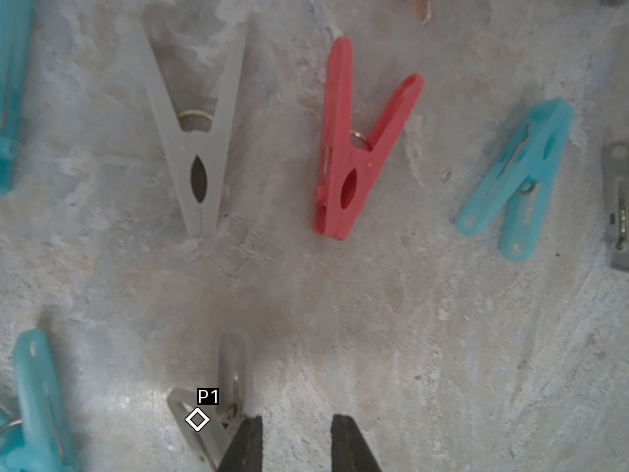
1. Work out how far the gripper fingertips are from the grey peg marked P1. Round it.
Around 4 centimetres to the grey peg marked P1.
